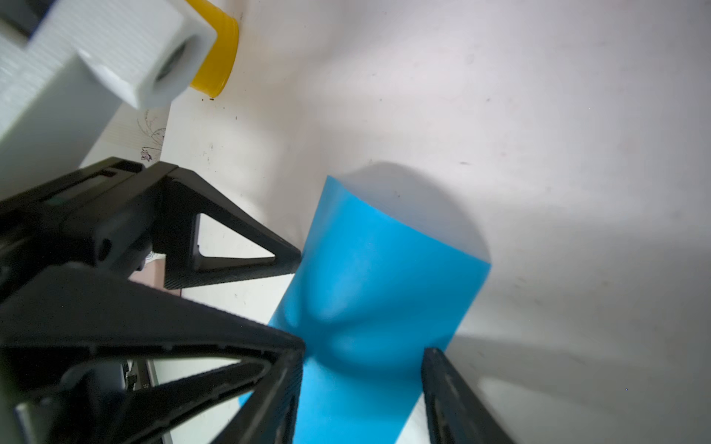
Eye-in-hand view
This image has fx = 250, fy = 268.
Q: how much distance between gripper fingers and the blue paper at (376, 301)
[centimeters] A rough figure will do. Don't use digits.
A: Two centimetres
